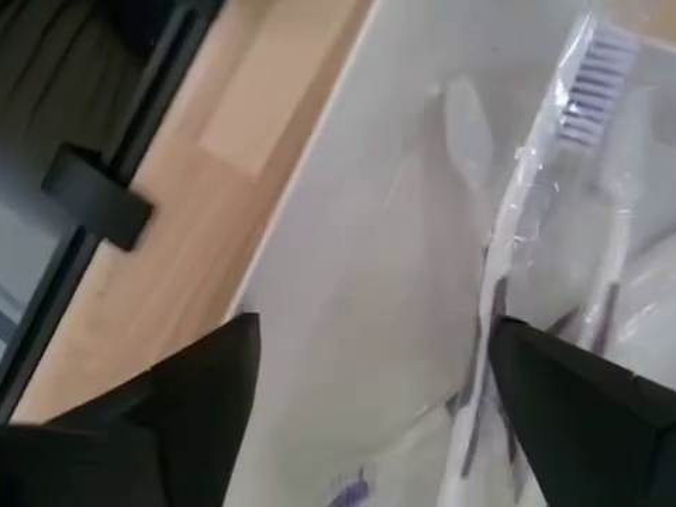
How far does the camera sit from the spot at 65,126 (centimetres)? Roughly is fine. 45
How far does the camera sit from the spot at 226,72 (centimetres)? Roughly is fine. 20
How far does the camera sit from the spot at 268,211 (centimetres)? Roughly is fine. 19
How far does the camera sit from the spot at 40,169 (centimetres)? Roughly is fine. 45
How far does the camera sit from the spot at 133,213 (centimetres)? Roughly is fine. 20
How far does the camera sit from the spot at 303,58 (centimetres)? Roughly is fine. 19
